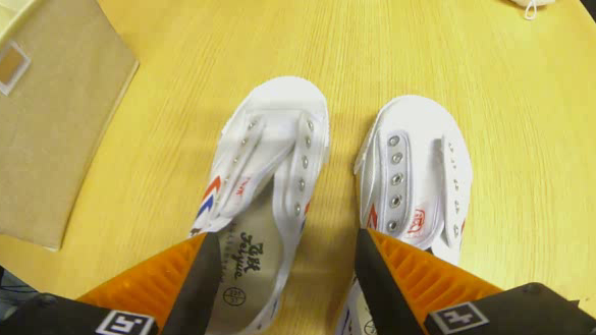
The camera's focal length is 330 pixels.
the wooden counter @ (523, 130) depth estimate	27.0cm
deeper of pixel (190, 74) and pixel (385, 197)	pixel (190, 74)
true distance the beige storage box @ (18, 110) to pixel (516, 141)	44.5cm
pixel (142, 125) → the wooden counter @ (523, 130) length	39.1cm
camera range to the beige storage box @ (18, 110)	20.6cm
sensor-to-pixel (334, 19) distance	36.0cm
pixel (142, 125) camera range	33.1cm
nearer to lens (pixel (320, 82) / pixel (397, 110))	pixel (397, 110)
